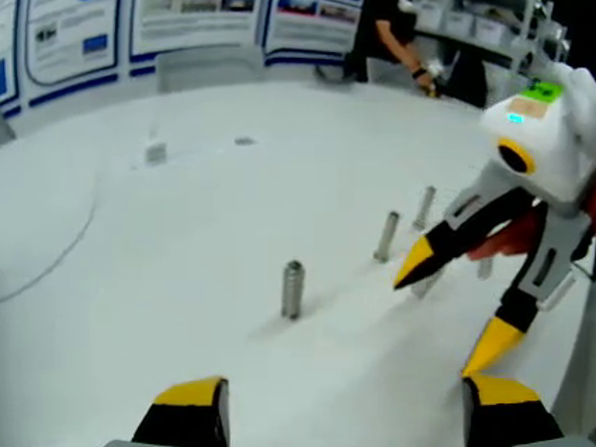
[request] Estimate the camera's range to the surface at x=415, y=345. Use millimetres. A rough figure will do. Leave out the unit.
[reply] 223
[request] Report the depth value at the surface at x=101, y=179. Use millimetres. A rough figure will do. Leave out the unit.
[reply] 406
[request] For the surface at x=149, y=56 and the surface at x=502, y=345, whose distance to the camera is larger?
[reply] surface at x=149, y=56
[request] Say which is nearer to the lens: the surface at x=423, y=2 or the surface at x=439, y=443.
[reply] surface at x=439, y=443
